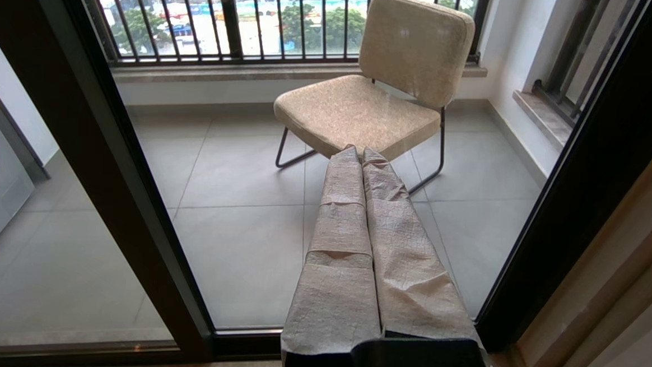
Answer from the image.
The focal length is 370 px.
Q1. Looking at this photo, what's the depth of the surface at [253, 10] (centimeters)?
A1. 200.9 cm

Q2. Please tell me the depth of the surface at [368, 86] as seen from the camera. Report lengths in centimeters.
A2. 178.5 cm

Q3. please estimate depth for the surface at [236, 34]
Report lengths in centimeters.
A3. 211.5 cm

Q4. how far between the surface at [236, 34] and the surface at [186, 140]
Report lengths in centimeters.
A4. 68.4 cm

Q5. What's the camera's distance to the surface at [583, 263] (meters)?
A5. 0.764 m

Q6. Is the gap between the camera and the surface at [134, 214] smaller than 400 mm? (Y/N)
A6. N

